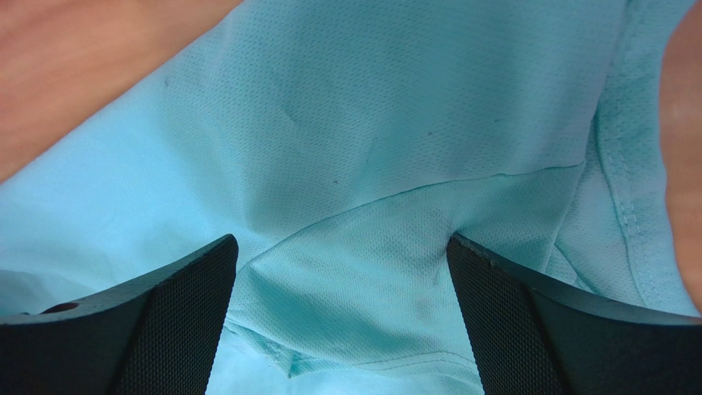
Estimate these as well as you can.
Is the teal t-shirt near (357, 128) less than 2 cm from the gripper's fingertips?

no

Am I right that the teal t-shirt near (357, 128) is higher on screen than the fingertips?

yes

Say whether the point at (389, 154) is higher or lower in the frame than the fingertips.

higher

